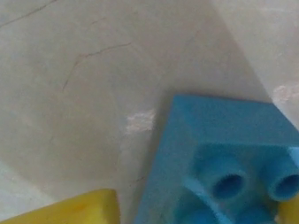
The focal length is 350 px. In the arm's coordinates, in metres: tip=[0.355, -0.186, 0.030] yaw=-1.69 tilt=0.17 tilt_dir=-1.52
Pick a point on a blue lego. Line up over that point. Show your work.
Blue lego: pixel (219, 137)
Spot straight below the gripper: (199, 207)
Error right in the image ≈ 0.003 m
Error up in the image ≈ 0.028 m
Image right, in the arm's axes = (cos(yaw), sin(yaw)) = (cos(-1.69), sin(-1.69)) = (-0.119, -0.993)
Image up, in the arm's axes = (-sin(yaw), cos(yaw)) = (0.993, -0.119)
Move = error right * image right + error up * image up = 0.003 * (-0.119, -0.993) + 0.028 * (0.993, -0.119) = (0.027, -0.006) m
New position = tip + move = (0.355, -0.186) + (0.027, -0.006) = (0.382, -0.192) m
Length of the move = sqrt(0.027^2 + (-0.006)^2) = 0.028 m
Lined up already (within 0.02 m)? 0.028 >= 0.02, so no
